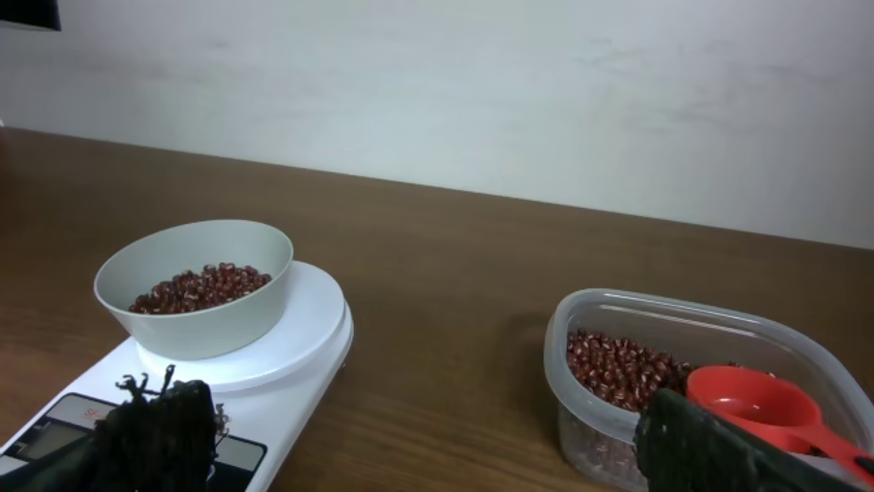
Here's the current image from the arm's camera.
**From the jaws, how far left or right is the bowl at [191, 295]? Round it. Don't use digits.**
eighteen centimetres left

